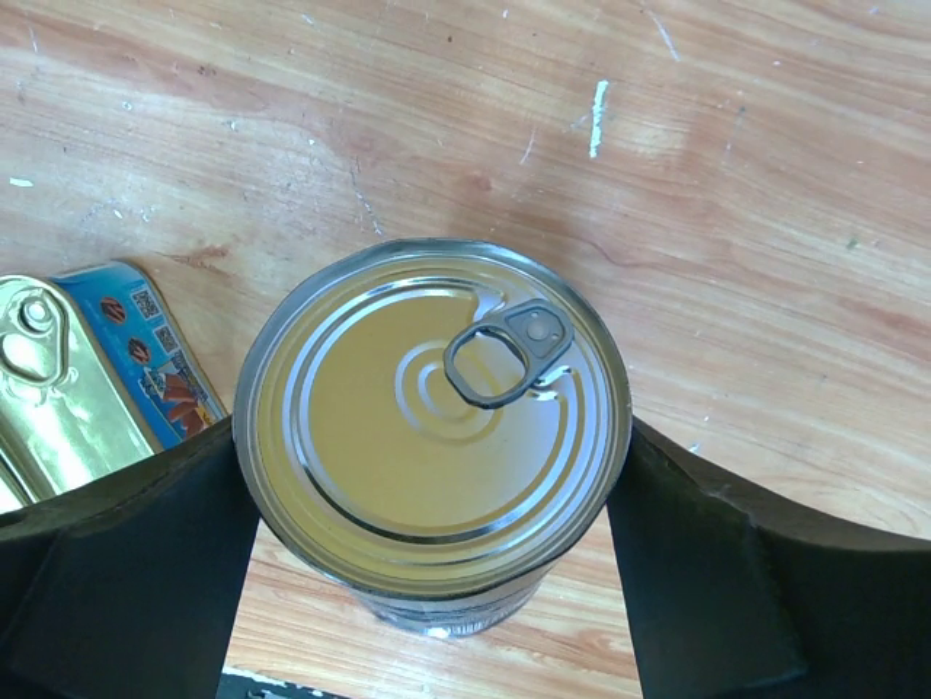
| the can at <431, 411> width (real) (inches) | 3.2 |
